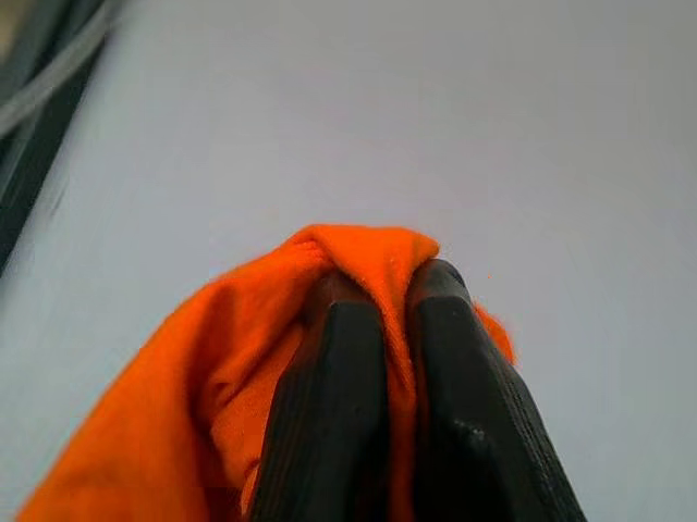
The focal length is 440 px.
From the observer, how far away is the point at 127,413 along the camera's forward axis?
0.259 feet

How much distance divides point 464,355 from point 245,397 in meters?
0.044

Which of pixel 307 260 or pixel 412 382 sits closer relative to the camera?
pixel 412 382

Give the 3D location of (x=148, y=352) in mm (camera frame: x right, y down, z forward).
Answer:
(-37, 18, 82)

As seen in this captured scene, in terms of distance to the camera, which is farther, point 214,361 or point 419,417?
point 214,361

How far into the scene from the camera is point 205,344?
8.4cm

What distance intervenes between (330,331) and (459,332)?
0.018m

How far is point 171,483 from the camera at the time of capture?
7.7 centimetres

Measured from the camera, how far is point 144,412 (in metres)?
0.078

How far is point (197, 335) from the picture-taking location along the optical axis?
8.3 centimetres

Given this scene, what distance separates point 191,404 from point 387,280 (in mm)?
44

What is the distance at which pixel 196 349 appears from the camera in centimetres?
8.3

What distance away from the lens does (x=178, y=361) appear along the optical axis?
0.263ft

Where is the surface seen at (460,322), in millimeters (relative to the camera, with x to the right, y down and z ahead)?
(16, 10, 65)

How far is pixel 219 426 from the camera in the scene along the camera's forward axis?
8.3 centimetres

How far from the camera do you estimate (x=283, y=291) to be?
8.5 centimetres

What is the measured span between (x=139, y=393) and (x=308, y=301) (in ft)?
0.113

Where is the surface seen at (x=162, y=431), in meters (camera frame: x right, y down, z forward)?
(-0.033, 0.031, 0.078)
